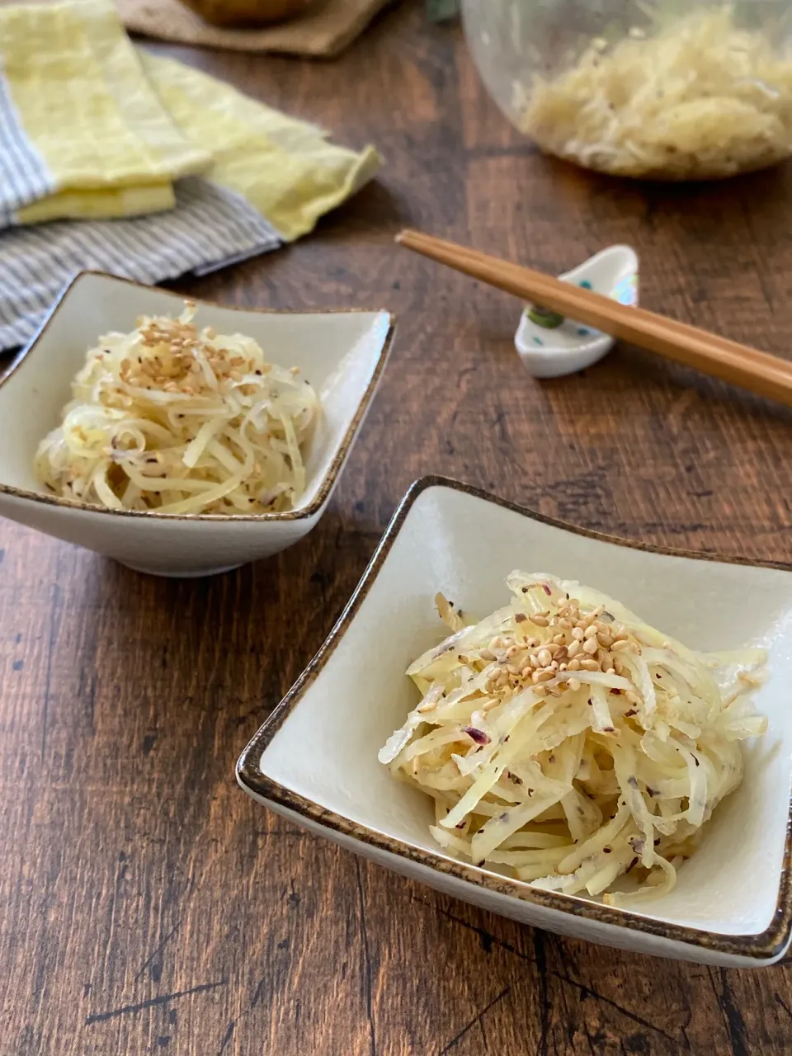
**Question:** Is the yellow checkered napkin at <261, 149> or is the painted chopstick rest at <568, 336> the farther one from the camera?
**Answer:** The yellow checkered napkin.

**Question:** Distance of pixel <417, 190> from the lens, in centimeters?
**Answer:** 50.2 centimeters.

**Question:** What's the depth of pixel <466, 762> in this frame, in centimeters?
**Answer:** 30.0 centimeters.

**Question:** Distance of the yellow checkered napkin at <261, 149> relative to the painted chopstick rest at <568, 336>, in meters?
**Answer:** 0.152 meters.

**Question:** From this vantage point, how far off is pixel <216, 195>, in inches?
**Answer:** 19.1 inches.

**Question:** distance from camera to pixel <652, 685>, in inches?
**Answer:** 11.9 inches.

